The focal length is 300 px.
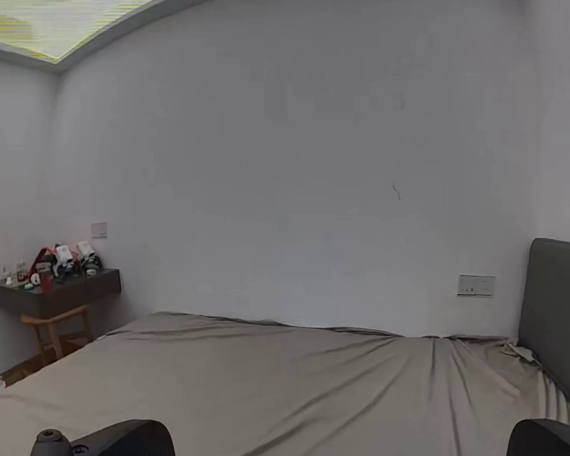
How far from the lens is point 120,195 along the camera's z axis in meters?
1.678

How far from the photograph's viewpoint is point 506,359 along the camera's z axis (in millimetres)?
861

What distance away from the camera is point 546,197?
0.952m

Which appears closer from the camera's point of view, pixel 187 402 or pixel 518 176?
pixel 187 402

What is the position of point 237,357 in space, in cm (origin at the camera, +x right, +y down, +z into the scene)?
(-19.7, 48.5, 106.1)

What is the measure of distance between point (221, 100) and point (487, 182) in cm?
132.9

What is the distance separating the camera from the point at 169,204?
61.53 inches

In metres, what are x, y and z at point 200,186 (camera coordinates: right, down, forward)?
(-0.436, -0.218, 1.500)

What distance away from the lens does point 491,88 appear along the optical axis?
1058mm

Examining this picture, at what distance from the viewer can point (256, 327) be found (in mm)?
1371

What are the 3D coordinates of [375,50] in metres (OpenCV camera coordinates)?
(0.377, -0.857, 1.219)

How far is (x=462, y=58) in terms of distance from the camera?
1094mm

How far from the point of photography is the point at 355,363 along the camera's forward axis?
97.8 cm

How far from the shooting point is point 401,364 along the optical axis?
0.939 metres

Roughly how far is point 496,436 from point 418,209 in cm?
93.5

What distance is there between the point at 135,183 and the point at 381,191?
1360 mm

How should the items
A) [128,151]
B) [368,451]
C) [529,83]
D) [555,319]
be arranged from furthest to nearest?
[128,151], [529,83], [555,319], [368,451]

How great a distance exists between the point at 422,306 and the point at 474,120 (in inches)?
34.91

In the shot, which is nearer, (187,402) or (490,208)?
(187,402)

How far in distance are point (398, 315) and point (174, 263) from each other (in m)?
1.189

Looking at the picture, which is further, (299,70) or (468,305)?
(299,70)

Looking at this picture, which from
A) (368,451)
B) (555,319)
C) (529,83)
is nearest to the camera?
(368,451)

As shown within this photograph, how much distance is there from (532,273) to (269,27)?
173.9 cm
